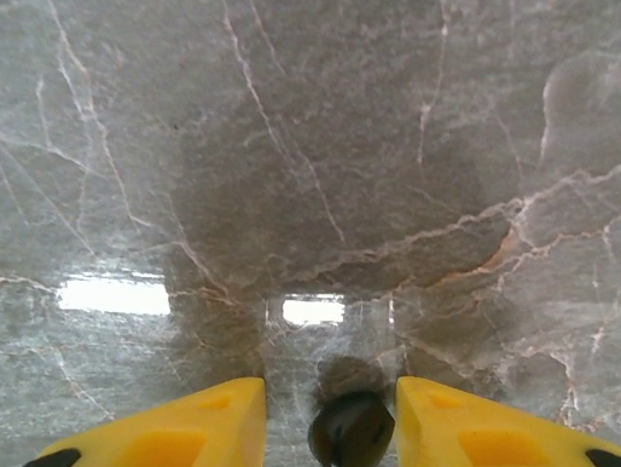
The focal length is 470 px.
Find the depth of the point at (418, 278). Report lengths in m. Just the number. 0.081
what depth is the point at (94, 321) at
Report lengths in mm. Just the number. 87
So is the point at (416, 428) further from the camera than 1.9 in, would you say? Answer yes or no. Yes.
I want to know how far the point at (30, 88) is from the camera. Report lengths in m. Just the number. 0.068
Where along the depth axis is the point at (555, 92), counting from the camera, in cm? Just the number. 6.6
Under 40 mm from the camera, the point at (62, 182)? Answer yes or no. No.
